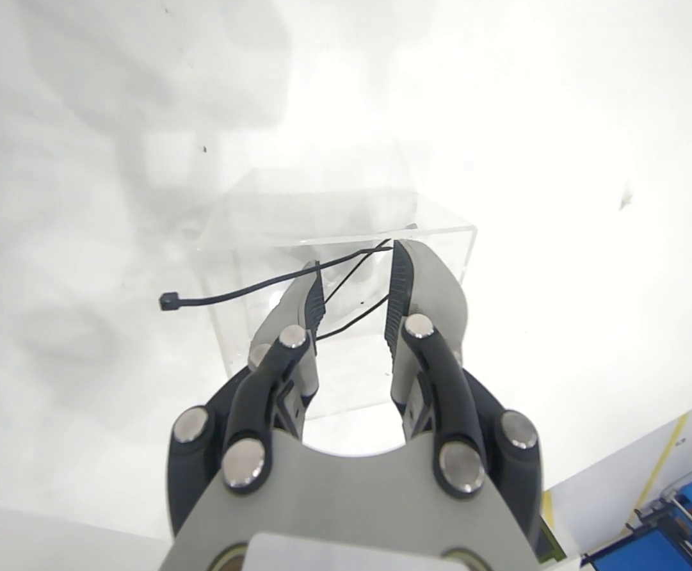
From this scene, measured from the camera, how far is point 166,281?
129 millimetres

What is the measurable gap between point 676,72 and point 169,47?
222 mm

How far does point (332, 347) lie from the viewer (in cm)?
17.6

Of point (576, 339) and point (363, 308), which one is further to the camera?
point (576, 339)

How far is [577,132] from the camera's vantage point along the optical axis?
0.430 ft

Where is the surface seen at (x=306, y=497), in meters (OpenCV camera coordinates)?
(-0.008, 0.041, 0.060)

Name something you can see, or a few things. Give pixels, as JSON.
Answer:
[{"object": "black zip tie", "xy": [230, 295]}, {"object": "clear plastic box", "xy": [445, 227]}]

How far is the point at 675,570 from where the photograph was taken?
3383 mm

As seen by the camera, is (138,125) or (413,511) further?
(138,125)

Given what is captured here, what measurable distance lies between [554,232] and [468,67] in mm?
112

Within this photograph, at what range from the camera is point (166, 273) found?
0.416 ft

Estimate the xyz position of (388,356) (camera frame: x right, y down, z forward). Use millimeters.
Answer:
(29, 46, 194)

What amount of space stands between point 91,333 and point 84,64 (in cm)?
10.8

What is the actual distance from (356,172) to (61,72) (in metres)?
0.098

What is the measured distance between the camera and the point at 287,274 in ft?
0.457

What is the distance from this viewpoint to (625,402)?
1.133ft

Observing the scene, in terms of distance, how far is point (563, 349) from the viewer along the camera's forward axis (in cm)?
24.3

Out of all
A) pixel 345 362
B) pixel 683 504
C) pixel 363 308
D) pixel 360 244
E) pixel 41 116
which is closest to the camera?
pixel 41 116
